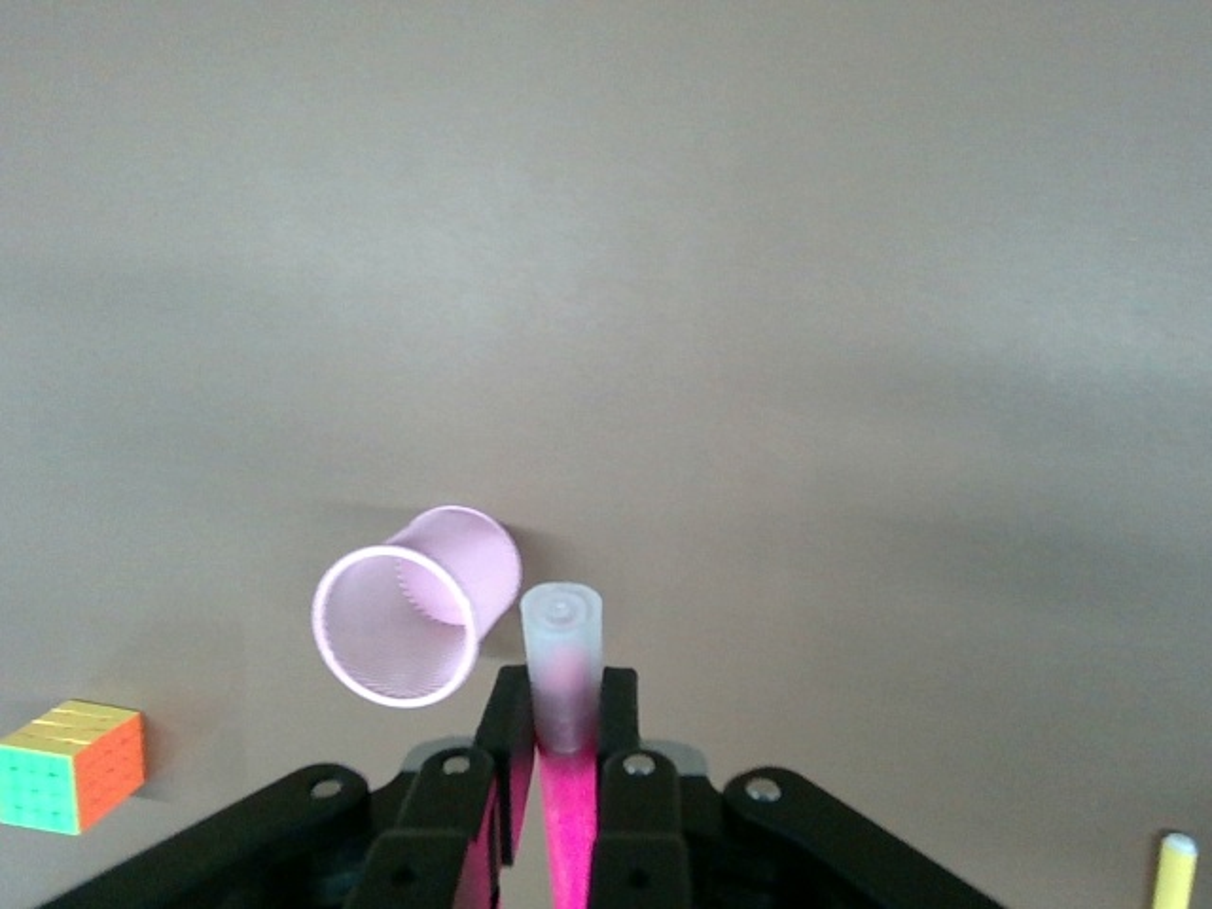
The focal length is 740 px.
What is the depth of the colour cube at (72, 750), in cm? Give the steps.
True size ≈ 9.1 cm
Edge pixels: (72, 701), (72, 834)
Size in the image = 834 − 701 = 133 px
Depth = focal length × true size ÷ size in the image = 740 × 9.1 ÷ 133 = 50.6 cm
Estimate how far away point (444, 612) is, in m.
0.477
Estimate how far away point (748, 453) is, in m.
0.432
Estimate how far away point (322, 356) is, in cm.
45.8
